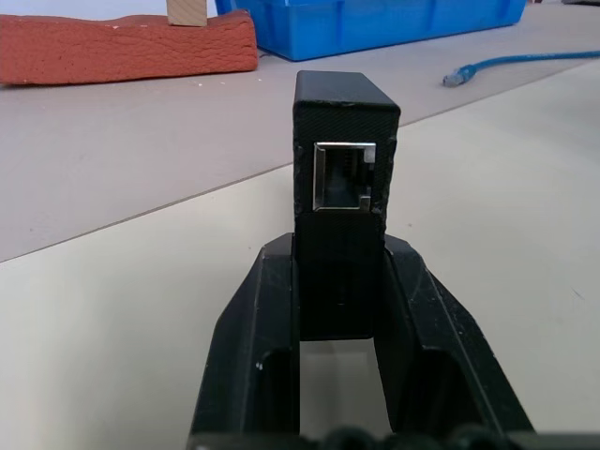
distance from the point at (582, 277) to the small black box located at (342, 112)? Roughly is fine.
I get 11 centimetres.
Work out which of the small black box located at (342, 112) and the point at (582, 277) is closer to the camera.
Closer: the small black box located at (342, 112)
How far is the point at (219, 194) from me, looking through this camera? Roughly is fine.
Approximately 17 centimetres.
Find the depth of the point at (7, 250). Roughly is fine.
Roughly 14 centimetres from the viewpoint.
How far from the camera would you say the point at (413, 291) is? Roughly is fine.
It's about 7 centimetres away.
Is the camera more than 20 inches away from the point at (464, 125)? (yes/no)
No
